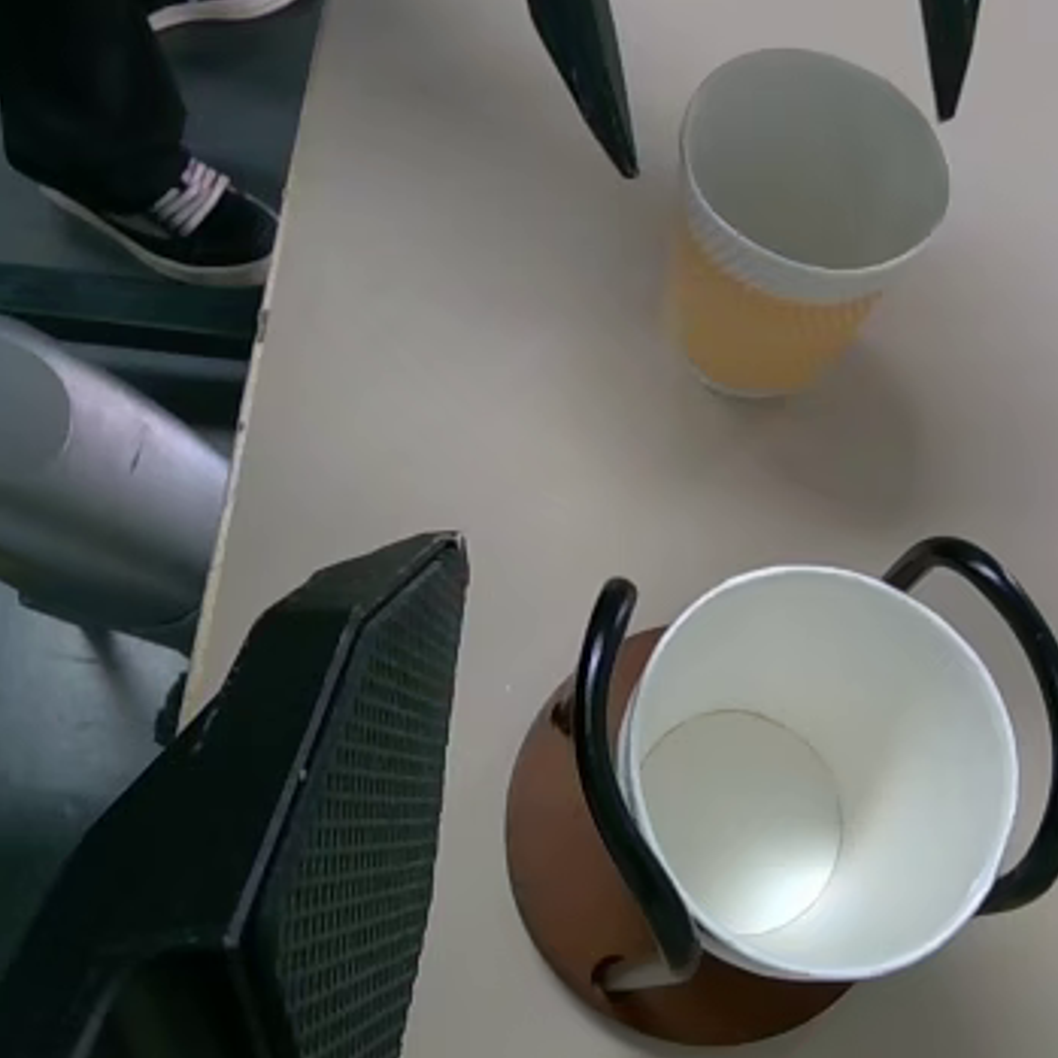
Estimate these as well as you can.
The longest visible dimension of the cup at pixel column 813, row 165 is 9.3 cm.
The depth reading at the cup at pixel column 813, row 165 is 32.8 cm.
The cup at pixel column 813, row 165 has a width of 6.2 cm.
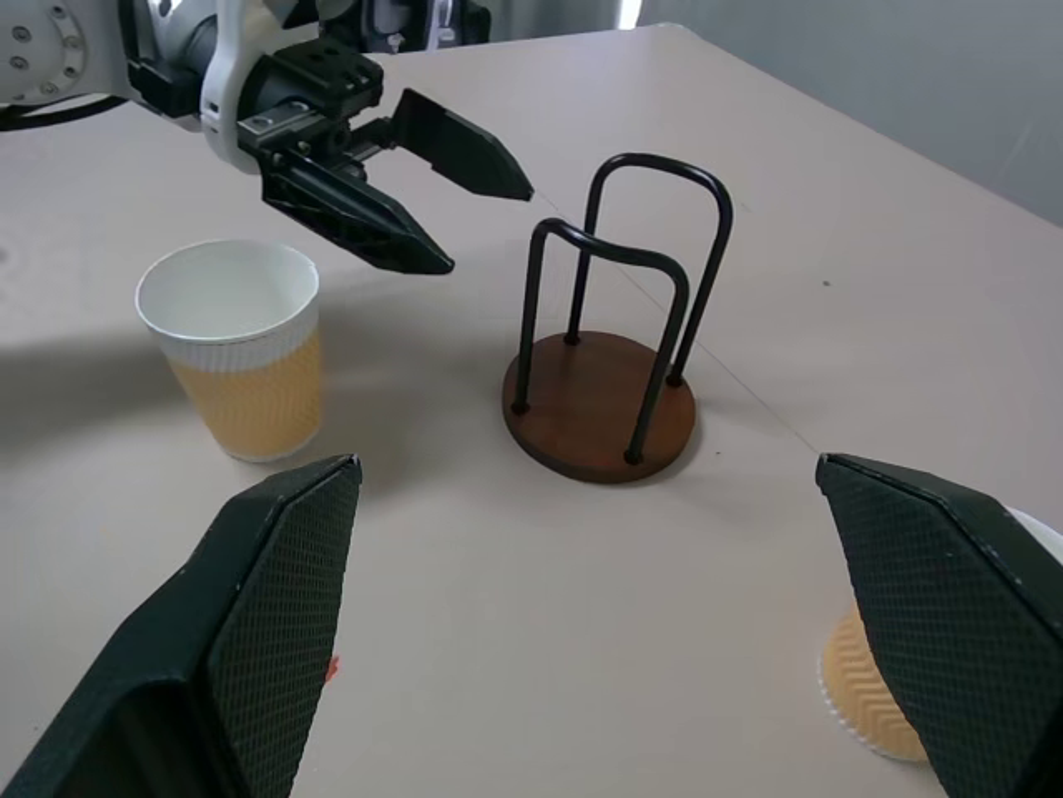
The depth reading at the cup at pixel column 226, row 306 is 29.4 cm.
